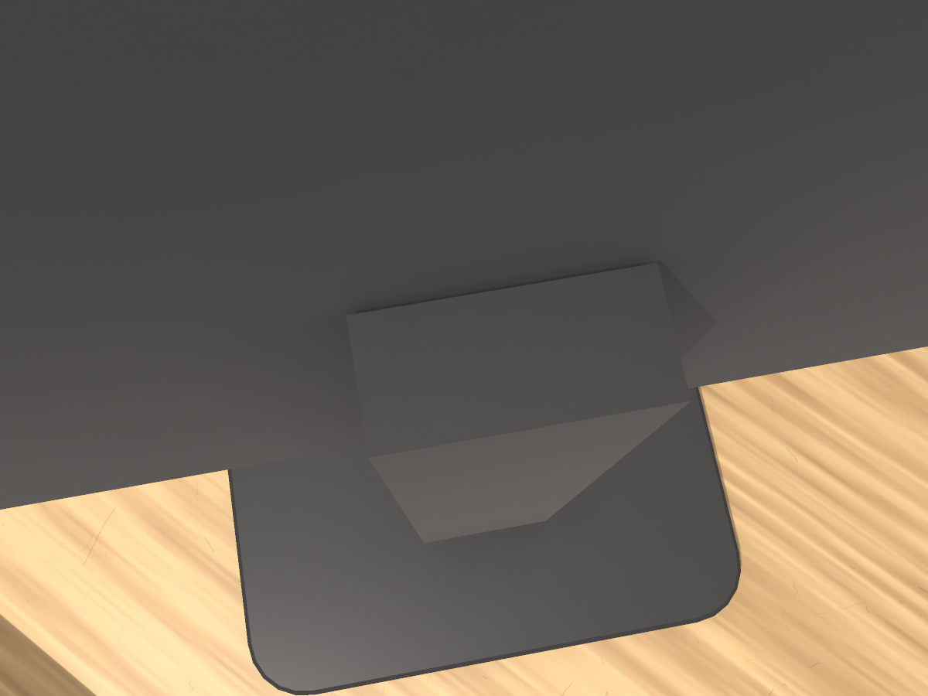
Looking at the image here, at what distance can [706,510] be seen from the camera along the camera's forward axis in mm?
421

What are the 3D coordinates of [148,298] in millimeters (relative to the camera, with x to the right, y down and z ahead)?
(-47, -7, 141)

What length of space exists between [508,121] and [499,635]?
1.100 feet

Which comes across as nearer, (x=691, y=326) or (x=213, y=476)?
(x=691, y=326)

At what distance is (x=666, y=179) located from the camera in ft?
0.434

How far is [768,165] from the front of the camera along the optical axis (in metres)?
0.134

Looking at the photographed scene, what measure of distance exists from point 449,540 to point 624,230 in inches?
11.35

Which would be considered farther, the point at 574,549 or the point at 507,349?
the point at 574,549

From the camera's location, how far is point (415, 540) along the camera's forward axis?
0.417 meters

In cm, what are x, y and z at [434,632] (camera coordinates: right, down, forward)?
(-1.3, 12.3, 40.7)

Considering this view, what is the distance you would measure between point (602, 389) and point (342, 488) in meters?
0.281

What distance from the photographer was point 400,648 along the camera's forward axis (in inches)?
15.94

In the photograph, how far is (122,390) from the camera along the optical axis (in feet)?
0.614

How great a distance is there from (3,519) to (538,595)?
0.804 ft

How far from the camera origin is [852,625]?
41.8 centimetres

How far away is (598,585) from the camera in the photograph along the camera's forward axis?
1.352 ft

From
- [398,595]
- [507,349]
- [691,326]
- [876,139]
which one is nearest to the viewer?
[876,139]

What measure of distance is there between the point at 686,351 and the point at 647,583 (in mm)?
195

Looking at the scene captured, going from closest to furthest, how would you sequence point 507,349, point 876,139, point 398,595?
point 876,139, point 507,349, point 398,595

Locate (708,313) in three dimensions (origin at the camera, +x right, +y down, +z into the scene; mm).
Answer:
(56, -8, 213)

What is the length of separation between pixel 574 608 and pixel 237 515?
0.507ft

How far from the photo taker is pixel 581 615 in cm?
40.9

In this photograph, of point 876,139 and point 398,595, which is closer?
point 876,139
